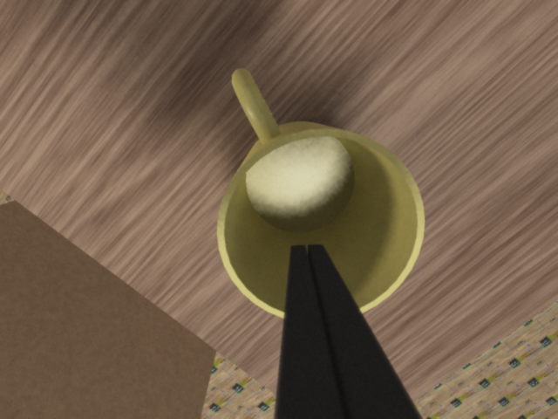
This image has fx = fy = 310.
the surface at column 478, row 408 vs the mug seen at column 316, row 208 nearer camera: The mug seen at column 316, row 208
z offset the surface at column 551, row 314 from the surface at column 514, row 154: 106.6 cm
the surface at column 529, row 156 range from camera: 23.8 cm
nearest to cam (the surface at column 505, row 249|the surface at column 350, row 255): The surface at column 350, row 255
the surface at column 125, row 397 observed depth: 54.4 cm
